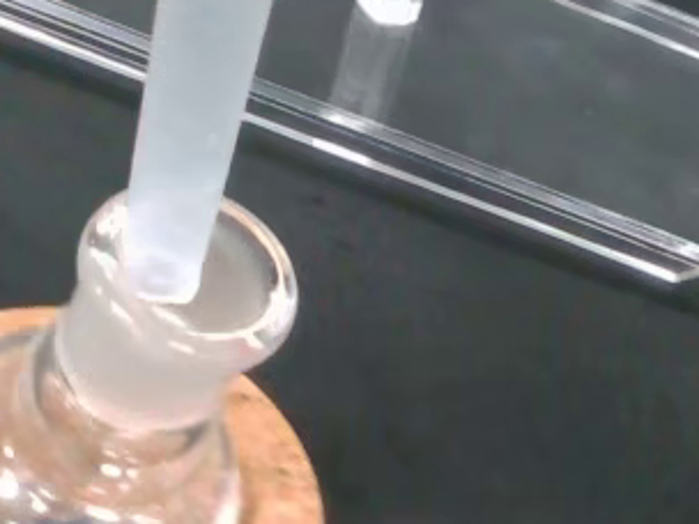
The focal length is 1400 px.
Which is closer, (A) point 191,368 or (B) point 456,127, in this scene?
(A) point 191,368

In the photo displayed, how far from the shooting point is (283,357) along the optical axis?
0.913ft

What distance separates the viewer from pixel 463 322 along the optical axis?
0.970 feet

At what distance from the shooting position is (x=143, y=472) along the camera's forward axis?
19.3 centimetres

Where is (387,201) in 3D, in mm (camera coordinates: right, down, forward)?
(8, -14, 315)

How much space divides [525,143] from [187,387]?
17.0cm

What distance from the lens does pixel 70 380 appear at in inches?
7.12

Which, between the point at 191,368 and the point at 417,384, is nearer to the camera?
the point at 191,368

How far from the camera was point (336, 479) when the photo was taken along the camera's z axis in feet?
0.858

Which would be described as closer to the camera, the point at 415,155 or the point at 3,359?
the point at 3,359

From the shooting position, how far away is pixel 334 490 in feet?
0.852

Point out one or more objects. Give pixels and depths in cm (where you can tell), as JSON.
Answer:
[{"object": "flask bulb", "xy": [67, 518], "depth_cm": 19.1}, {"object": "funnel", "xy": [221, 3]}]

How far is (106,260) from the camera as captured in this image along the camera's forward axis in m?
0.167

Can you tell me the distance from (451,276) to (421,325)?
17 mm

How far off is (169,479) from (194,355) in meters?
0.033

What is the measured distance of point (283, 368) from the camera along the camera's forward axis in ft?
0.907

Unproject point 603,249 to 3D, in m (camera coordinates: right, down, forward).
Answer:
(0.058, -0.003, 0.317)

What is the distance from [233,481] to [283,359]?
0.219 feet
